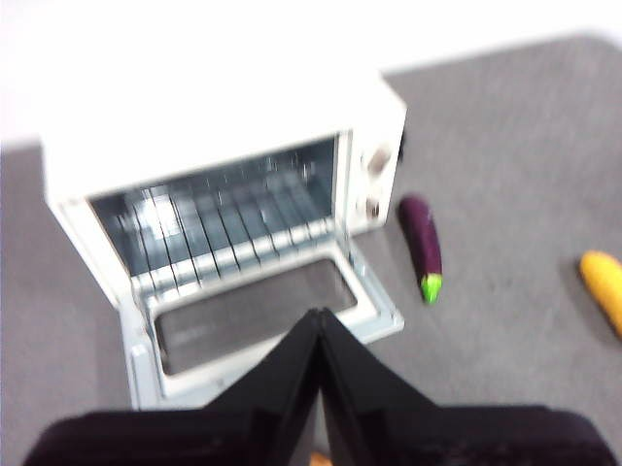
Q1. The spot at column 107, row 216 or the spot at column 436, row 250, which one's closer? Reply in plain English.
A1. Between the spot at column 436, row 250 and the spot at column 107, row 216, the one more in the foreground is the spot at column 107, row 216.

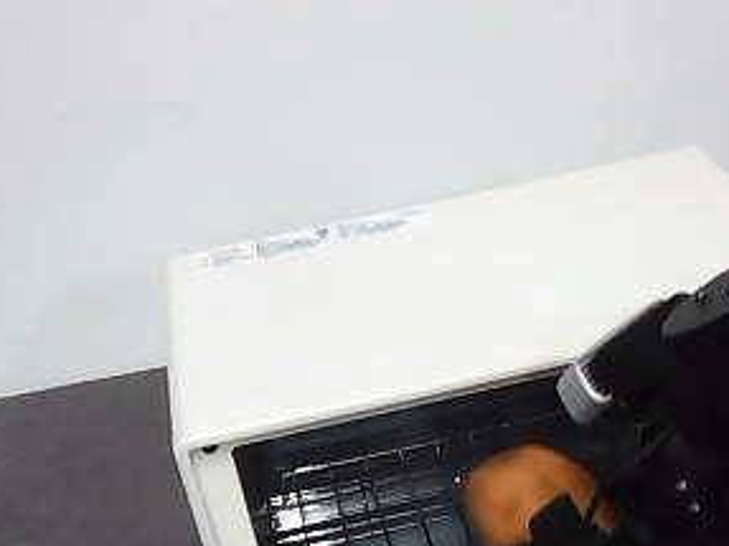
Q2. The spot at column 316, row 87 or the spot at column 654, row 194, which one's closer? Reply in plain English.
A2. Between the spot at column 654, row 194 and the spot at column 316, row 87, the one more in the foreground is the spot at column 654, row 194.

